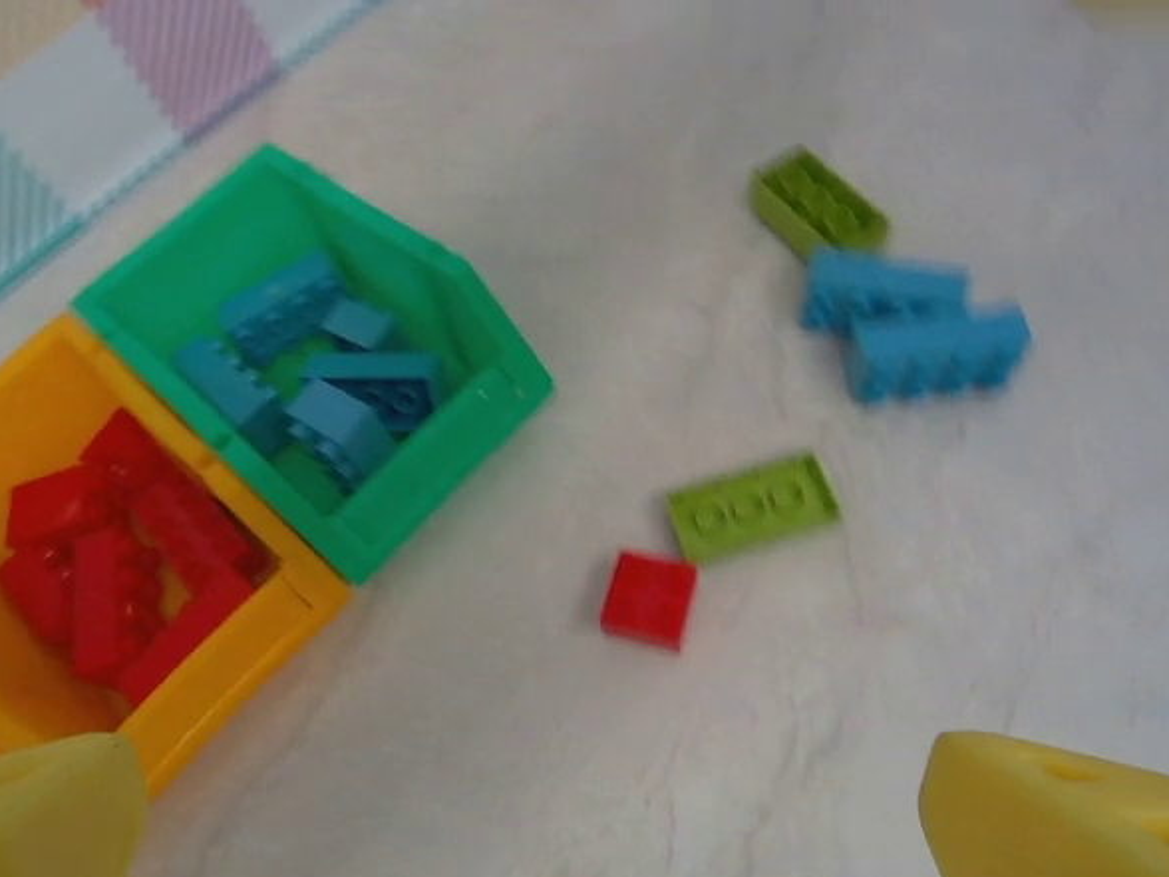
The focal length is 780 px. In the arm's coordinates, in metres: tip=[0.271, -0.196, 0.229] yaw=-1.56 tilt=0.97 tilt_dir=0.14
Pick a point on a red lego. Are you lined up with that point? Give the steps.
Red lego: pixel (649, 599)
Going straight down, the gripper lands at: (640, 860)
Offset right in the image ≈ 0.011 m
Offset up in the image ≈ 0.090 m
Image right, in the arm's axes = (cos(yaw), sin(yaw)) = (cos(-1.56), sin(-1.56)) = (0.011, -1.000)
Image up, in the arm's axes = (-sin(yaw), cos(yaw)) = (1.000, 0.011)
Move = offset right · image right + offset up · image up = 0.011 · (0.011, -1.000) + 0.090 · (1.000, 0.011) = (0.090, -0.010) m
Goal = tip + move = (0.271, -0.196) + (0.090, -0.010) = (0.361, -0.206) m
Distance to move = √(0.090² + (-0.010)²) = 0.091 m
Lined up (within 0.02 m)? 0.091 ≥ 0.02, so no
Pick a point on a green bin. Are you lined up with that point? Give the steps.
Green bin: pixel (490, 378)
Going straight down, the gripper lands at: (640, 860)
Offset right in the image ≈ -0.046 m
Offset up in the image ≈ 0.181 m
Image right, in the arm's axes = (cos(yaw), sin(yaw)) = (cos(-1.56), sin(-1.56)) = (0.011, -1.000)
Image up, in the arm's axes = (-sin(yaw), cos(yaw)) = (1.000, 0.011)
Move = offset right · image right + offset up · image up = -0.046 · (0.011, -1.000) + 0.181 · (1.000, 0.011) = (0.180, 0.048) m
Goal = tip + move = (0.271, -0.196) + (0.180, 0.048) = (0.451, -0.148) m
Distance to move = √(0.180² + 0.048²) = 0.186 m
Lined up (within 0.02 m)? 0.186 ≥ 0.02, so no
